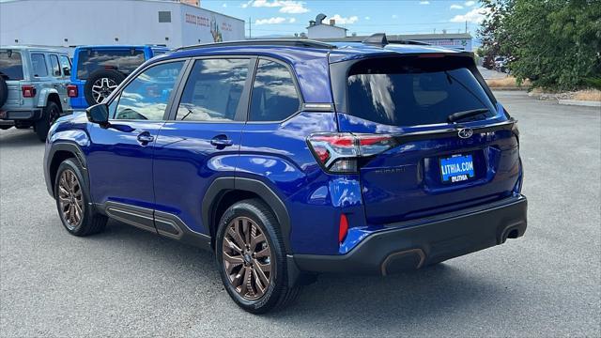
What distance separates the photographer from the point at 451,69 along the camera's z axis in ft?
12.7

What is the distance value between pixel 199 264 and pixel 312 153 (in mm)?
2031

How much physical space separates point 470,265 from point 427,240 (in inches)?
63.3

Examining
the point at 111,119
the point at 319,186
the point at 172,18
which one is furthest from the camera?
the point at 172,18

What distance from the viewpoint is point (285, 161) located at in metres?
3.44

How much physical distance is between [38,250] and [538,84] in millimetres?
26103

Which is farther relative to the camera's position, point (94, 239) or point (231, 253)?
point (94, 239)

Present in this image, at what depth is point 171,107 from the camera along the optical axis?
14.6 feet

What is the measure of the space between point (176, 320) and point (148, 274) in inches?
37.4

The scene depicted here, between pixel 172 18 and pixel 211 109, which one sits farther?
pixel 172 18

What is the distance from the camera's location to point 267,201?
11.7ft

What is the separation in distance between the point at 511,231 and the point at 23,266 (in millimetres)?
3967

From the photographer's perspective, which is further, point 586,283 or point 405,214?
point 586,283

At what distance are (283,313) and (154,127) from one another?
1805 mm

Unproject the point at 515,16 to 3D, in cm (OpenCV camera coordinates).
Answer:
(1031, -733, 2681)

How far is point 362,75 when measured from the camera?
343 cm

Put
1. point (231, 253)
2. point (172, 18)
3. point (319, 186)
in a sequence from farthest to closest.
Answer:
point (172, 18)
point (231, 253)
point (319, 186)

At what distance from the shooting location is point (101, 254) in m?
5.09

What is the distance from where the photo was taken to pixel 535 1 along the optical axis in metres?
24.2

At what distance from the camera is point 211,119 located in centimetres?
408

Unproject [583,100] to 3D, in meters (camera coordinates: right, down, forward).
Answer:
(10.63, -2.56, 20.95)

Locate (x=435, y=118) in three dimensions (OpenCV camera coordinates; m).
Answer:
(0.85, -0.32, 3.52)

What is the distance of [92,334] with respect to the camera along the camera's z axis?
11.7ft
